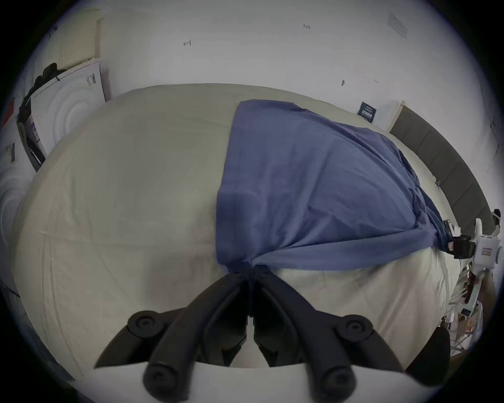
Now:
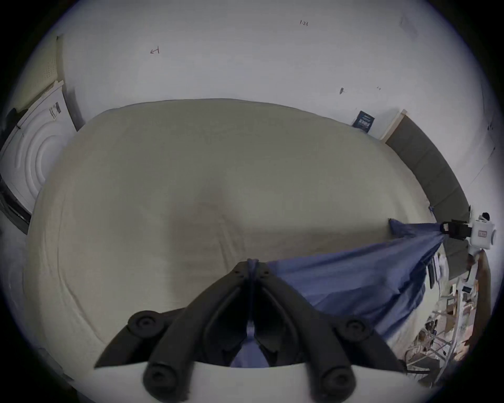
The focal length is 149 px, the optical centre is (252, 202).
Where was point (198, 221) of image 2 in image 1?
[227, 121]
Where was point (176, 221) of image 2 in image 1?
[207, 120]
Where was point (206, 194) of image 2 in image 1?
[234, 113]
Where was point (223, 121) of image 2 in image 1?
[244, 92]
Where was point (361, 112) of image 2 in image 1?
[363, 104]
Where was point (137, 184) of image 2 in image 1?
[173, 110]
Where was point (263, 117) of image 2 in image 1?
[277, 94]
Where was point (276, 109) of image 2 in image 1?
[287, 93]
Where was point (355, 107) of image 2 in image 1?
[357, 99]
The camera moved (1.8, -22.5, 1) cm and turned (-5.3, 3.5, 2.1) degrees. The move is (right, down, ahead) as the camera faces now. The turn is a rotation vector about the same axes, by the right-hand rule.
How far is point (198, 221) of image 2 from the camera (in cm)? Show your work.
In image 1: (227, 121)
Lens distortion: too large to triangulate
Depth by eye ≈ 24.9 cm
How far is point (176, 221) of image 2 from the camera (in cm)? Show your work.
In image 1: (207, 120)
Lens distortion: too large to triangulate
Depth by eye ≈ 24.1 cm
